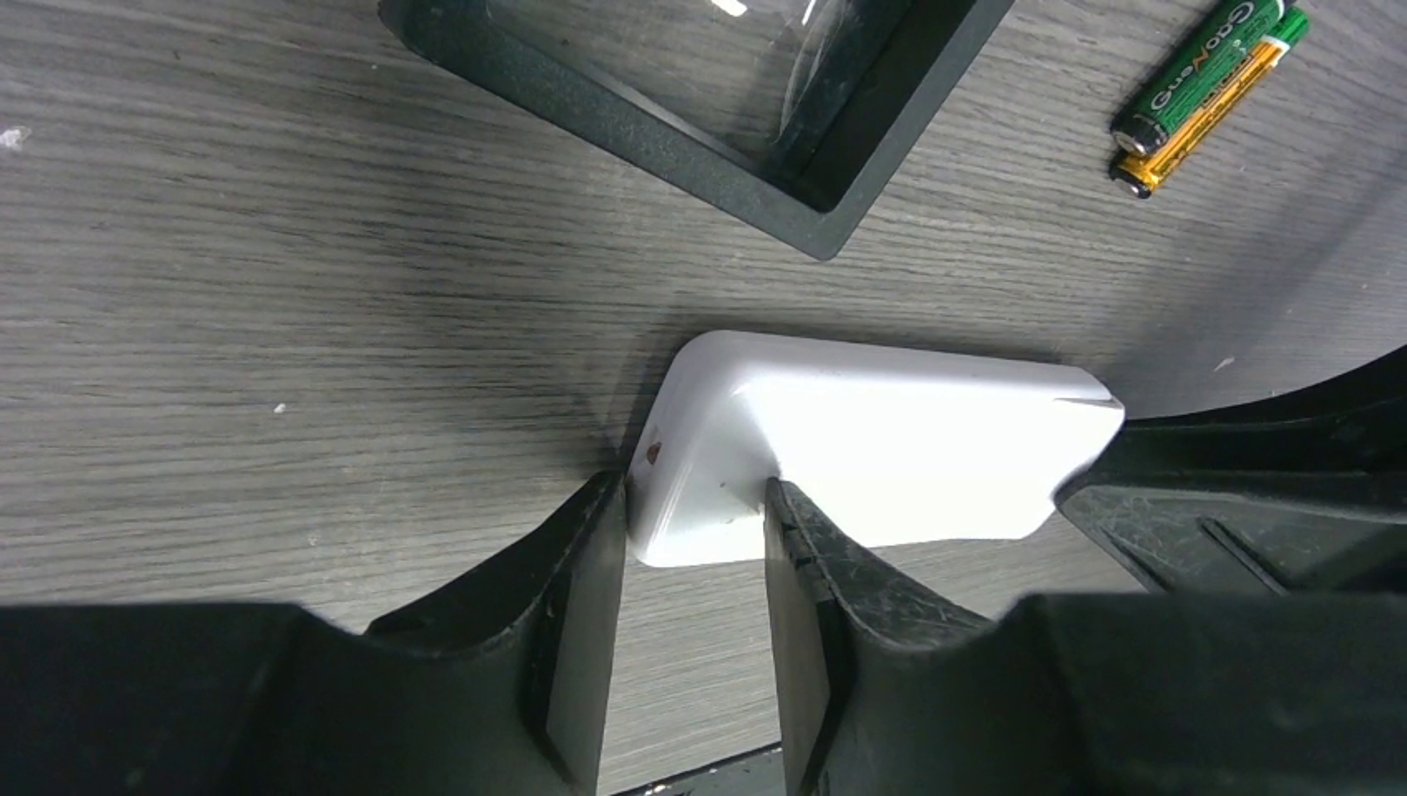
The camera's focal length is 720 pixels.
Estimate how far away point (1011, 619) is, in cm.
3.6
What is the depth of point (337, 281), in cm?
10.2
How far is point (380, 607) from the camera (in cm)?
14.7
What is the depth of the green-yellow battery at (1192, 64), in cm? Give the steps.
Physical size ~ 1.1 cm
Opposite edges: (1177, 50), (1216, 85)
Size in the image = sqrt((1216 - 1177)**2 + (85 - 50)**2) = 52 px
Depth = focal length * physical size / size in the image = 720 * 1.1 / 52 = 15.2 cm
